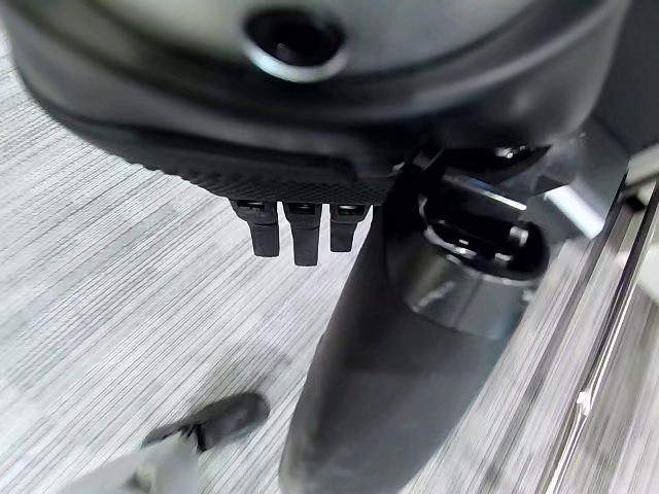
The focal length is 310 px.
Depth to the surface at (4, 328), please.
50.1cm
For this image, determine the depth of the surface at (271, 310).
62.6cm
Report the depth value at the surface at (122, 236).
58.5cm
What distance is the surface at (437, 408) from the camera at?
8.5cm
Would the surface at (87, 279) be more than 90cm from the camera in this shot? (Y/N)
N
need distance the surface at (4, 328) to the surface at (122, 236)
22.6cm
